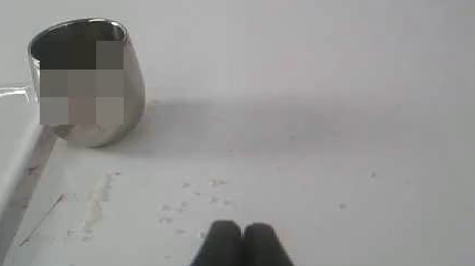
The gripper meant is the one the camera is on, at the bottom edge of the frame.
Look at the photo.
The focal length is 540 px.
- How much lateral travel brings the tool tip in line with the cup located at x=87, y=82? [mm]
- 103 millimeters left.
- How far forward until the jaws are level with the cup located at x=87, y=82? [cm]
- Around 26.0 centimeters.
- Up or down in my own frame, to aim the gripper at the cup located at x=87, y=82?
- Down.
